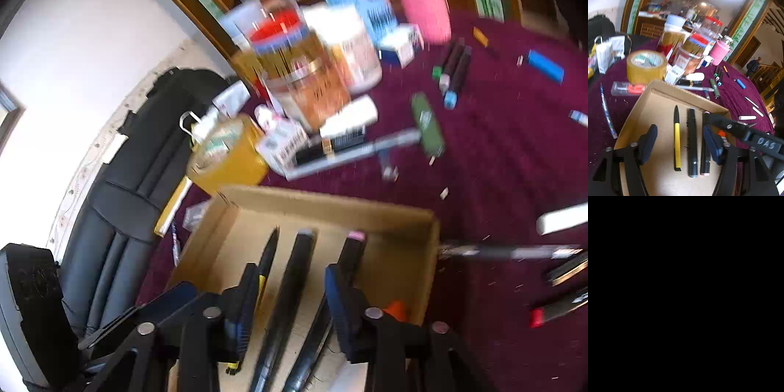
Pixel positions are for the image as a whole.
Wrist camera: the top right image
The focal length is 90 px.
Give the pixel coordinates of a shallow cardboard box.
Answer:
(681, 92)

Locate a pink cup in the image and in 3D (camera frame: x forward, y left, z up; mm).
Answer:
(719,52), at (422, -179, 240)

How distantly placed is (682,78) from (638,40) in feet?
3.296

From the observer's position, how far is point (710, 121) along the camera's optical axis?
0.141 metres

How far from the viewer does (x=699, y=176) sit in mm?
125

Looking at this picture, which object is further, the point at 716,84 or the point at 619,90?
the point at 716,84

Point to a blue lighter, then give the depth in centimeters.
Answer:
[740, 83], 48.0 centimeters

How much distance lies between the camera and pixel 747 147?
222 mm

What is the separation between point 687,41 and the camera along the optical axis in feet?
0.737

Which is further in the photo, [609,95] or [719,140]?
[609,95]

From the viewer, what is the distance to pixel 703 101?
21.0 centimetres

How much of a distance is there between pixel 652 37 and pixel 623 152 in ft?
4.272

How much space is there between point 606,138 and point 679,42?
31.4cm

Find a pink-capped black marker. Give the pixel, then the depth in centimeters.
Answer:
[705,158], 14.6 centimeters

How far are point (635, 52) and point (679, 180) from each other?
30.9cm

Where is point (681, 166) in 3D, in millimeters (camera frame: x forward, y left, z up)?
(128, 6, -118)

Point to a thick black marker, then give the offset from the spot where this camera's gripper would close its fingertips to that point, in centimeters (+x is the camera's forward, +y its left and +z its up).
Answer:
(692, 141), offset (3.2, -2.0, -4.3)

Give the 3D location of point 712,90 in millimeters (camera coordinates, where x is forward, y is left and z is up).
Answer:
(305, -89, 24)

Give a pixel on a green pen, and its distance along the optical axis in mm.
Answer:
(714, 88), 315 mm

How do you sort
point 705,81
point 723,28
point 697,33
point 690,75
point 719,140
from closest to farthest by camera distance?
1. point 719,140
2. point 697,33
3. point 690,75
4. point 705,81
5. point 723,28

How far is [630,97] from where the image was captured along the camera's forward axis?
17.7cm

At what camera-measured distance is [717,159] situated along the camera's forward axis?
0.222ft

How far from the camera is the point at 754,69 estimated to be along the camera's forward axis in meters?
2.406
